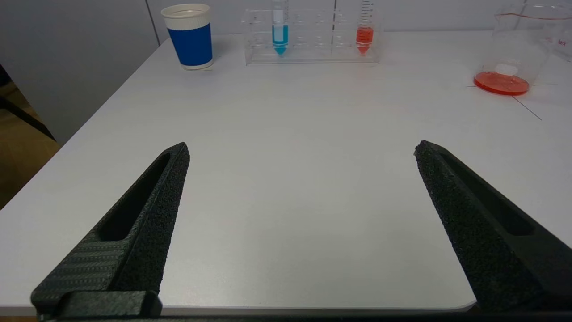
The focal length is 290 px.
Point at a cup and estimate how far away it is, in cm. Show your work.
Location: (187, 17)
Edges: (171, 38), (210, 35)
Size in the image = √((210 - 171)² + (38 - 35)²) = 39 px
Actual size ≈ 6.4 cm
Depth = focal length × actual size / size in the image = 290 × 6.4 / 39 = 47.6 cm
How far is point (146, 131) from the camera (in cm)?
37.7
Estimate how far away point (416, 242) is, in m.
0.24
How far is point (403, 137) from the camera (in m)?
0.35
